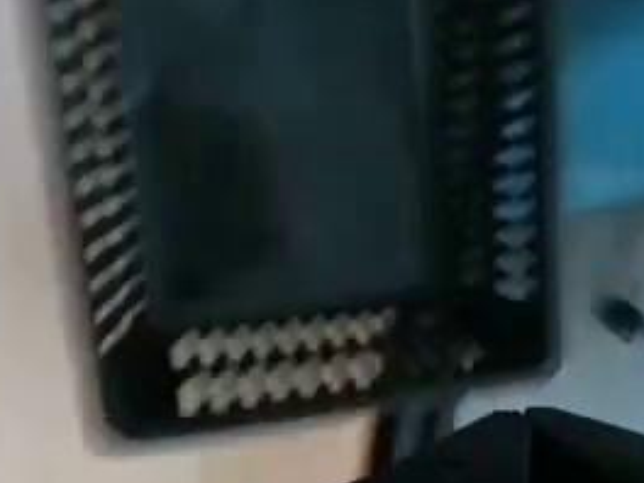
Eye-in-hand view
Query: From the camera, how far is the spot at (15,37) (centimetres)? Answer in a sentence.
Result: In this image, the depth of the spot at (15,37) is roughly 20.1 centimetres.
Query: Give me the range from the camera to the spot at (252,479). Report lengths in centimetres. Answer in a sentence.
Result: From the lens, the spot at (252,479) is about 23.4 centimetres away.
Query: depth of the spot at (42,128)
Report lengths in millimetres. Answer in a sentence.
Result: Looking through the camera, the spot at (42,128) is about 205 millimetres away.
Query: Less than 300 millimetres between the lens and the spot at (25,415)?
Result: yes
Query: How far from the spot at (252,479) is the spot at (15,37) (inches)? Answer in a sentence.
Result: The segment joining the spot at (15,37) and the spot at (252,479) has a length of 5.2 inches.
